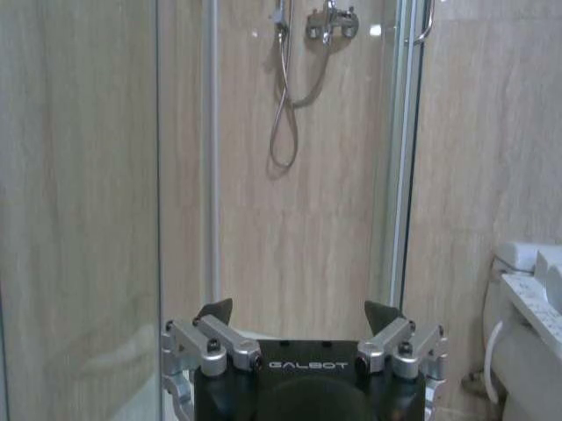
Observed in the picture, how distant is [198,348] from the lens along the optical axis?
0.138m

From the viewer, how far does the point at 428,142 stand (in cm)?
107.4

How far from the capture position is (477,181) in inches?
41.08

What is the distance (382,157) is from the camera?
3.506 ft

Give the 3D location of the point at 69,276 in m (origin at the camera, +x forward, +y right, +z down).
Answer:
(0.516, -0.382, 0.085)

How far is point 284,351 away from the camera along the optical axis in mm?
142

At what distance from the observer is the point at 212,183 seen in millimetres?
492

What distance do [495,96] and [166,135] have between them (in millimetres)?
1124

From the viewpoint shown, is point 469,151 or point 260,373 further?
point 469,151

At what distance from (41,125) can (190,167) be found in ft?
2.200

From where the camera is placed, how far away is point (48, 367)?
1.786 ft

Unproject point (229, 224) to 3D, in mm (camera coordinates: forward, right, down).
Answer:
(1234, -225, 35)

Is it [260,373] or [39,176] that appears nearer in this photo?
[260,373]

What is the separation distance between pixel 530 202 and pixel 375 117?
594mm

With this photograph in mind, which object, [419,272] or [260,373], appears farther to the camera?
[419,272]

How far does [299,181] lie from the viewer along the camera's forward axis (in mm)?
1161

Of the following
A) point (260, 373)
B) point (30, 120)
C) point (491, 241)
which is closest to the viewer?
point (260, 373)

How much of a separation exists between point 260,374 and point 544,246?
1.115 metres

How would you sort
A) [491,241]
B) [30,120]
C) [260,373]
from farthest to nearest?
[491,241] → [30,120] → [260,373]

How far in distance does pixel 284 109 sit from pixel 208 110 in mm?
722

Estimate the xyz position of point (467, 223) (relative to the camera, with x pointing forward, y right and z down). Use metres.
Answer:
(1.058, 0.695, 0.026)

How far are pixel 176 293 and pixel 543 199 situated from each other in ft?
4.509

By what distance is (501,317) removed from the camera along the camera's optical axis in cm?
89.1
